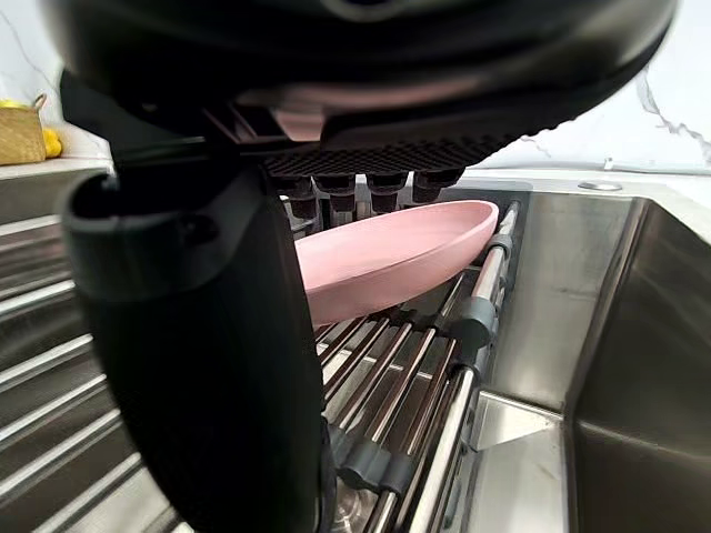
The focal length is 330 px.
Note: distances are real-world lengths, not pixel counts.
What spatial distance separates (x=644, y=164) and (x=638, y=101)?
6.3 cm

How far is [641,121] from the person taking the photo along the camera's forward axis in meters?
0.331

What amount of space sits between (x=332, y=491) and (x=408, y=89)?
0.091 m

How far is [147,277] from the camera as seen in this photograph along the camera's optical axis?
1.74 inches

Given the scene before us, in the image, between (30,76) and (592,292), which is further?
(30,76)

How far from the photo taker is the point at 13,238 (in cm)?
19.3

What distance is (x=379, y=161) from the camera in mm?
74

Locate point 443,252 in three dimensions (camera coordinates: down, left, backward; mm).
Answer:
(-8, -37, -153)

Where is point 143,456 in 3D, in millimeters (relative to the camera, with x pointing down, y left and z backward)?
(28, 33, -49)

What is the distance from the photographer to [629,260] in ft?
0.784

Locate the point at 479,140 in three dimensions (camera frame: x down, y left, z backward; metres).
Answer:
(-0.024, -0.022, -0.063)

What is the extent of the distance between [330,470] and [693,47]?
45.6cm

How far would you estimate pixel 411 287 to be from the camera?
15.1 centimetres

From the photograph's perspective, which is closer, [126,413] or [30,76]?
[126,413]

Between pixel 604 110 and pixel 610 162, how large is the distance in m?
0.053

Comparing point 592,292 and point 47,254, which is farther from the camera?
point 592,292

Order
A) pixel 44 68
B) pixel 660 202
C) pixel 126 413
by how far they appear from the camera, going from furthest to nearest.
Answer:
pixel 44 68 > pixel 660 202 > pixel 126 413

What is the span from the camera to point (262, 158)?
5.9 centimetres

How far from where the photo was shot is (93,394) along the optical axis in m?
0.235

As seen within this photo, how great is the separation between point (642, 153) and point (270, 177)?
420 millimetres

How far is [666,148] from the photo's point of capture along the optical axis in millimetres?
329

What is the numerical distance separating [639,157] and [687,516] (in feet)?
1.052

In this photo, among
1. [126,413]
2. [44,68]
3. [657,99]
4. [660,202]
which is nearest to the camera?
[126,413]
